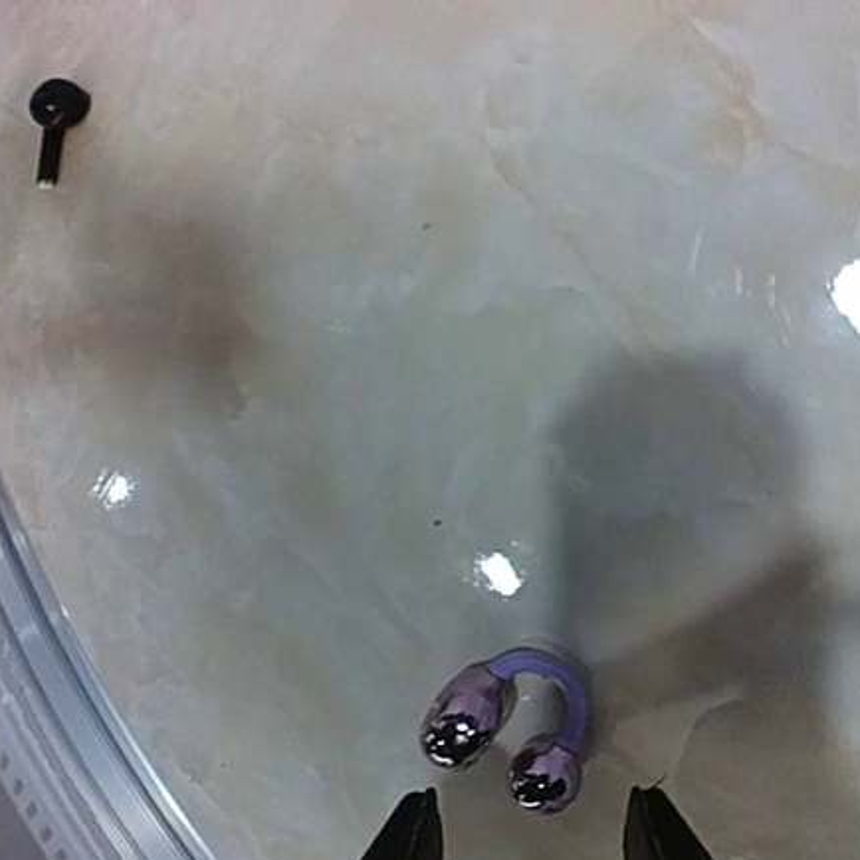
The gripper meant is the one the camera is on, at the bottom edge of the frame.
What planar move lines the claw up with the earbud @ [474, 704], no forward motion, in cm? Answer in JSON. Use signs: + is left and down.

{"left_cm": 0.9, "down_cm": -1.1}

Along the line the hand is pointing, how far ahead of the fingertips does the earbud @ [474, 704] lie, in cm? Answer in JSON.

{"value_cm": 1.5}

